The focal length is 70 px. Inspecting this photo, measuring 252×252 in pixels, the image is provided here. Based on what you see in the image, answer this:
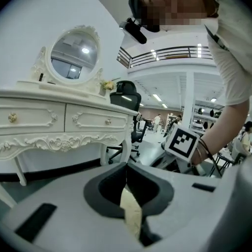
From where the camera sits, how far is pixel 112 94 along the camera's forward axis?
924 mm

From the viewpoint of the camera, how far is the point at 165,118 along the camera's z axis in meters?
4.970

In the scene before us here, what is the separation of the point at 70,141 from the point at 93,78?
0.641 meters

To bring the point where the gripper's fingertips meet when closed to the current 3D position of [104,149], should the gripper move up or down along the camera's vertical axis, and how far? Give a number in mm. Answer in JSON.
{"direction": "down", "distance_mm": 242}

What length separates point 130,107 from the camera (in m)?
0.836

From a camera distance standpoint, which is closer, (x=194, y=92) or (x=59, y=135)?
(x=59, y=135)

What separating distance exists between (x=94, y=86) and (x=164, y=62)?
8.718 feet

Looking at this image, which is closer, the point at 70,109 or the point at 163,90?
the point at 70,109

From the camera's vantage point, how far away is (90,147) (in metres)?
0.806

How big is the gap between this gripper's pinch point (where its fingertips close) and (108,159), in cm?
105.1

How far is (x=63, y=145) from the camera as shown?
256mm

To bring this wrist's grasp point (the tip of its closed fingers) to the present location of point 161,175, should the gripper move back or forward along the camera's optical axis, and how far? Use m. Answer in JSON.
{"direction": "back", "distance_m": 0.044}

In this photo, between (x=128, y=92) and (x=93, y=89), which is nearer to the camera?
(x=93, y=89)

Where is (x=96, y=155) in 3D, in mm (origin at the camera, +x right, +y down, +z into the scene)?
(-381, 381, 894)

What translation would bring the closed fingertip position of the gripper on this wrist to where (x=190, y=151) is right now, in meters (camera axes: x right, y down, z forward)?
(0.129, 0.003, 0.015)

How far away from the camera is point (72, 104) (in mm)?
263

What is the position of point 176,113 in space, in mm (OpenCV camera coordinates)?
(3744, -927, 4766)

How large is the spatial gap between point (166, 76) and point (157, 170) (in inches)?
121.01

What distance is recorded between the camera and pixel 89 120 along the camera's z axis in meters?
0.333

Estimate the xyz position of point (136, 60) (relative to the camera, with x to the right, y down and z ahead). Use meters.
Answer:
(0.495, -3.186, 2.867)

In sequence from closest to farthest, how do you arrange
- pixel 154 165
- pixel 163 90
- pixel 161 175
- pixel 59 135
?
pixel 161 175, pixel 154 165, pixel 59 135, pixel 163 90

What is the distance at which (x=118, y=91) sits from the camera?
2.841 ft

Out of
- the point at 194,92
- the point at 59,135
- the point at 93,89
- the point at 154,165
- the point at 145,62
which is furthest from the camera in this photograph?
the point at 145,62

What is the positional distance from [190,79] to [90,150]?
2.813 meters

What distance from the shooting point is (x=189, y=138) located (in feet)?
0.428

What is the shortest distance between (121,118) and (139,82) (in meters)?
3.921

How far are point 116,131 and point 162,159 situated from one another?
0.319 m
